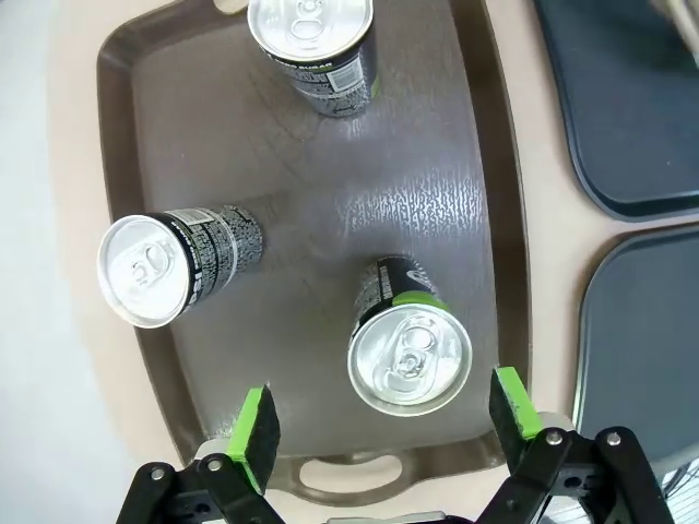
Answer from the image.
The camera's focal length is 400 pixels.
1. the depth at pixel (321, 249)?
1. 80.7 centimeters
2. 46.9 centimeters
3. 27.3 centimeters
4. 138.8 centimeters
3
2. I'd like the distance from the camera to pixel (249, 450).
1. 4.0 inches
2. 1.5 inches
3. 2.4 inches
1
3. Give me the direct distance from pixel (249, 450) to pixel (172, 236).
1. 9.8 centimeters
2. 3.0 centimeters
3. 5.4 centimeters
1
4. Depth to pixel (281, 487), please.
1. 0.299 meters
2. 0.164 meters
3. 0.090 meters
1
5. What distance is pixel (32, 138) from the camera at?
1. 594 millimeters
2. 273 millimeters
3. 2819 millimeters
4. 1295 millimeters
2
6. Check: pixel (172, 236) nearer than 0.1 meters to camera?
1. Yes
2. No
2
